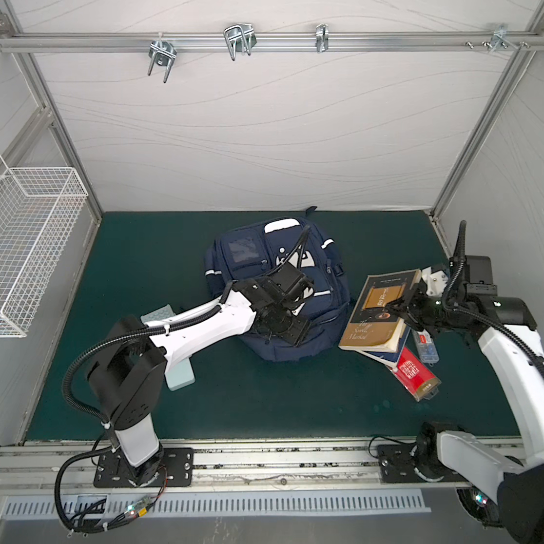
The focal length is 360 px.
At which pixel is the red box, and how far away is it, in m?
(419, 380), 0.861 m
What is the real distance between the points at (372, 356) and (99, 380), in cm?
66.8
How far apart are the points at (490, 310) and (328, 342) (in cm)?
42.5
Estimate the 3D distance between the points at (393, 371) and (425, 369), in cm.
8.3
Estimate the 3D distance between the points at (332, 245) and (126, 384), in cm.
77.5
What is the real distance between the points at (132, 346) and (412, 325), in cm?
53.7
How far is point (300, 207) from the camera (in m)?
1.26
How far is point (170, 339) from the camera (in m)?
0.48
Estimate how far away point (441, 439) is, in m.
0.65
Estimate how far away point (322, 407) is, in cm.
84.0
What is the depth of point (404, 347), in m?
0.91
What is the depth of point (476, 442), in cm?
60.2
